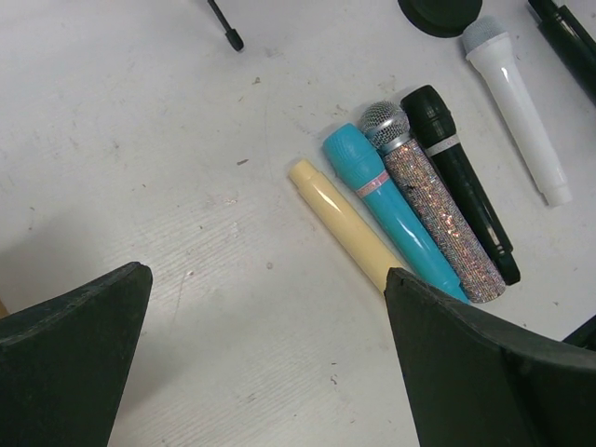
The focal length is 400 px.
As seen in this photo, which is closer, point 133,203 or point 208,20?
point 133,203

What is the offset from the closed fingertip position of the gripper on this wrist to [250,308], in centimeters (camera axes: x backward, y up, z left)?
(-24.5, -6.5, 3.6)

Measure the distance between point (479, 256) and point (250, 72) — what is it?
309 mm

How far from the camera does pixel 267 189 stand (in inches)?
16.42

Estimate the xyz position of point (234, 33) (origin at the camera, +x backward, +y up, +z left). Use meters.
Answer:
(-0.420, 0.199, 0.067)

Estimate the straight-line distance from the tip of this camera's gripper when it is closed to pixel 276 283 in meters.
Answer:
0.258

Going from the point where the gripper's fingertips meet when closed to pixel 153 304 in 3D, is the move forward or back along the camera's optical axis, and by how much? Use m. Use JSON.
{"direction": "forward", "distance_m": 0.224}

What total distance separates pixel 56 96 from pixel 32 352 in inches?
15.15

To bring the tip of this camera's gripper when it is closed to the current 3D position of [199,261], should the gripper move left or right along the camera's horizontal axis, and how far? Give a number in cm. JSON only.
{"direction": "left", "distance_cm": 8.4}

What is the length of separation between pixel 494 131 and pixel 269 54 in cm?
28.2

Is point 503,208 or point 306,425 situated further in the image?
point 503,208

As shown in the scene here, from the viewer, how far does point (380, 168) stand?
0.408 meters

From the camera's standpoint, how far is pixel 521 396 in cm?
6.6

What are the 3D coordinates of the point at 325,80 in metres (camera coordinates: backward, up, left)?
(-0.452, 0.159, -0.030)

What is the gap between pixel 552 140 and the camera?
0.512 metres

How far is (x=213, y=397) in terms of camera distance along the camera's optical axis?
1.224 feet

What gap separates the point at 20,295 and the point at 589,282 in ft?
2.010

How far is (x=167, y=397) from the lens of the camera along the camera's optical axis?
364 mm

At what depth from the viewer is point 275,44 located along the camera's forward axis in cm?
44.5

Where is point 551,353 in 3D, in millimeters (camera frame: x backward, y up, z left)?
(-73, -23, -45)

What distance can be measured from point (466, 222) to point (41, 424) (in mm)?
419

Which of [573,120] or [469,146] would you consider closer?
[469,146]

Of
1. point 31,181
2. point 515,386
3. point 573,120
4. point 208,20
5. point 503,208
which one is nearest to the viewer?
point 515,386

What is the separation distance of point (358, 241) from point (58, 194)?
0.290m

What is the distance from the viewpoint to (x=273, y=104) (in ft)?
1.421

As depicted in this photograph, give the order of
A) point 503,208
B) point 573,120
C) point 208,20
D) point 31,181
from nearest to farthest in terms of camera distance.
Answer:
point 31,181 → point 208,20 → point 503,208 → point 573,120

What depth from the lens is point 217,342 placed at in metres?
0.382
